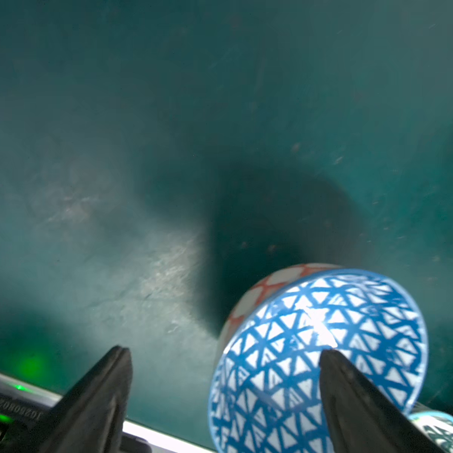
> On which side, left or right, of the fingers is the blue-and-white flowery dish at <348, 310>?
Pretty sure it's right.
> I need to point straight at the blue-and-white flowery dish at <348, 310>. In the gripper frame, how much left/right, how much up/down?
Move the gripper 7.6 cm to the right and 3.0 cm down.
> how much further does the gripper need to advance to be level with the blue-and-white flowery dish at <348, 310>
The blue-and-white flowery dish at <348, 310>: 5.5 cm.
